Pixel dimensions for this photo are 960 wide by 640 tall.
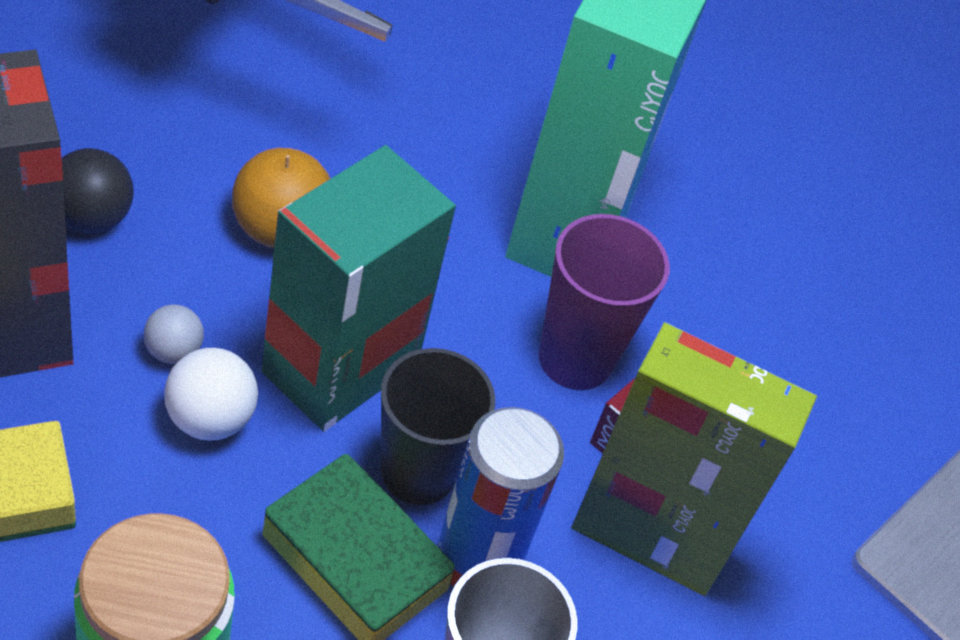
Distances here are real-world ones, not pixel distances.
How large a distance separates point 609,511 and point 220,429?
241 millimetres

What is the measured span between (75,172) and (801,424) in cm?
49.4

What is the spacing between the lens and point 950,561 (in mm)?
1019

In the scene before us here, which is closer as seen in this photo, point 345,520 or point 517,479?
point 517,479

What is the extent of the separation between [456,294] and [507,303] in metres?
0.036

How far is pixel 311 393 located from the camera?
0.994m

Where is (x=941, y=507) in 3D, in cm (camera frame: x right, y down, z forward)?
(30.2, 12.3, 104.3)

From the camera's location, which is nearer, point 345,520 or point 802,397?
point 802,397

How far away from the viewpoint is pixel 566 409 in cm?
105.4

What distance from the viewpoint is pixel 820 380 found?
1105 mm

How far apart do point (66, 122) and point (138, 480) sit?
300mm

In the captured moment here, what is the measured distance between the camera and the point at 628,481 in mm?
937

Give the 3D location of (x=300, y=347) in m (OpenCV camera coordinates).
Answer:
(-0.110, 0.017, 0.972)

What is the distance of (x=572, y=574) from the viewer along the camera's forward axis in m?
0.981

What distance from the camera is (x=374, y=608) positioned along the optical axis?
0.911 metres

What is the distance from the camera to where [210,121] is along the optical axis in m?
1.154

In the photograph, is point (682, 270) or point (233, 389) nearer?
point (233, 389)
